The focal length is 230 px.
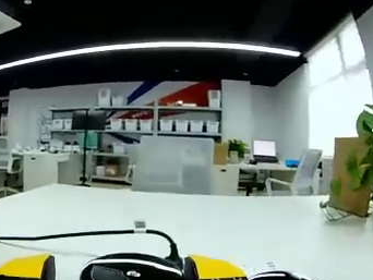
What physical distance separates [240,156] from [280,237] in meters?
2.713

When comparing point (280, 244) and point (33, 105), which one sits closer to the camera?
point (280, 244)

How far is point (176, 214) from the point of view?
0.619 meters

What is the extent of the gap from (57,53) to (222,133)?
3.683 m

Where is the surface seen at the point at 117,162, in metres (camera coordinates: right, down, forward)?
(-1.575, 0.524, 5.066)

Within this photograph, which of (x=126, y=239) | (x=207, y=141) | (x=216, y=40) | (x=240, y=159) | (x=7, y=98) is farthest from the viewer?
(x=7, y=98)

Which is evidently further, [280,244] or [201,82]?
[201,82]

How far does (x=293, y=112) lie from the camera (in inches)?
170.25

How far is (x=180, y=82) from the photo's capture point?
5283 mm

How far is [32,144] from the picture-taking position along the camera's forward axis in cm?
430.8

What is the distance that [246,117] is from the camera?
5056 mm

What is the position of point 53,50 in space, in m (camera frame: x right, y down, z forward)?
(-2.316, -1.720, 3.491)

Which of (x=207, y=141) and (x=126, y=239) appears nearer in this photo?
(x=126, y=239)

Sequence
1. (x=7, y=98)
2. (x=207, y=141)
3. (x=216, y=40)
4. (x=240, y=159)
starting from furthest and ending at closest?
(x=7, y=98)
(x=216, y=40)
(x=240, y=159)
(x=207, y=141)

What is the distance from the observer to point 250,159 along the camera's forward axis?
3.162 m

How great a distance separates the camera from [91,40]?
11.243 ft

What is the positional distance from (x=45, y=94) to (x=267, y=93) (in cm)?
518.7

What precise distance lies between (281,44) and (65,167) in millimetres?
4413

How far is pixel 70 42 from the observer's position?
11.100ft

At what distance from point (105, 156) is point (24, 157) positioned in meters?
2.400

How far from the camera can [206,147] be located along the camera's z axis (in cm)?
132.9

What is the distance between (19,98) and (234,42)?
186.11 inches

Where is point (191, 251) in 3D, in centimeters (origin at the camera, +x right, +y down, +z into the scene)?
(1.8, 20.1, 38.9)
